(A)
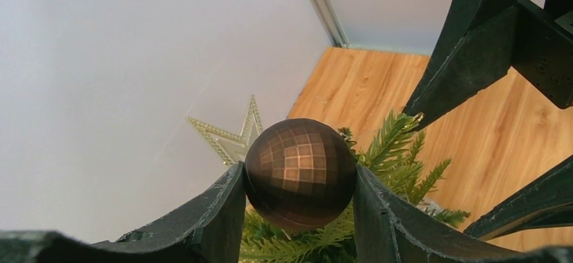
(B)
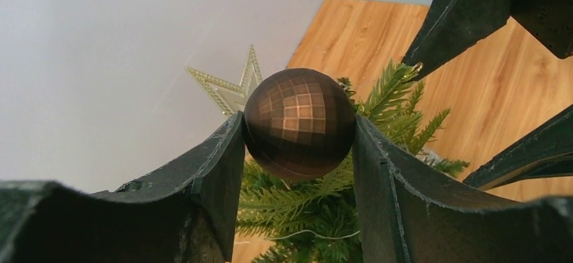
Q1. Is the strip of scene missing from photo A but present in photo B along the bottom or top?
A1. Bottom.

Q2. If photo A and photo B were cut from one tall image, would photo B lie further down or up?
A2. Down.

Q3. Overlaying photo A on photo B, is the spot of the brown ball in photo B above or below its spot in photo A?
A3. Above.

